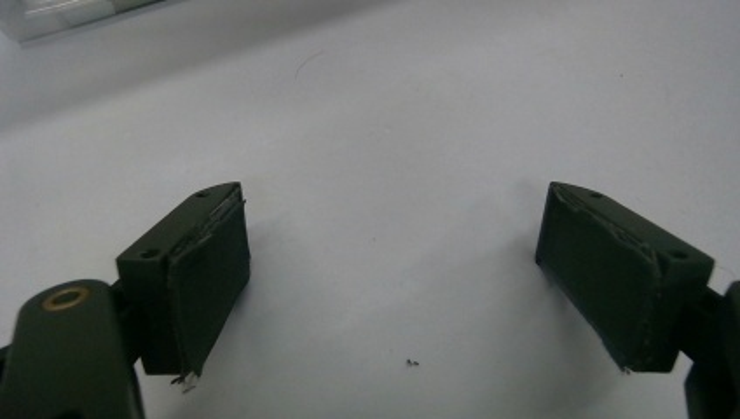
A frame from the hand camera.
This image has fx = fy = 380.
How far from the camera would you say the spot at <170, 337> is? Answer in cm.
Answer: 6.6 cm
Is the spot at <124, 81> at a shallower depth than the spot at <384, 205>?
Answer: No
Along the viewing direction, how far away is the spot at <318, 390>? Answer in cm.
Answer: 9.2 cm
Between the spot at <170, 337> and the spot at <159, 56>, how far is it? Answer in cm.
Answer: 11.6 cm
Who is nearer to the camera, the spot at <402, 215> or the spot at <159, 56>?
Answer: The spot at <402, 215>
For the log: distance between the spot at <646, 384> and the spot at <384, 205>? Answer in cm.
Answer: 7.7 cm
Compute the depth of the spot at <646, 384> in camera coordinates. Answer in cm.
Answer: 8.6 cm
